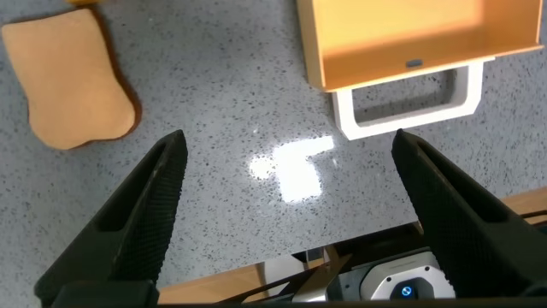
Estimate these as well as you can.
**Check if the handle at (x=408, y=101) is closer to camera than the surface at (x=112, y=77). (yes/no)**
no

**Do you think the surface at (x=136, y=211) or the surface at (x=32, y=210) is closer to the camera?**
the surface at (x=136, y=211)

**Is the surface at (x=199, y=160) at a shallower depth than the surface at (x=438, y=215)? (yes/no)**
no

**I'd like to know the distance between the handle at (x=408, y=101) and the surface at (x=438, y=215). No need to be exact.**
10 inches

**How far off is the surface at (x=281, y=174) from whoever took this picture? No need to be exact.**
12 inches

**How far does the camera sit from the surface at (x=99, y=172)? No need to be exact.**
12 inches

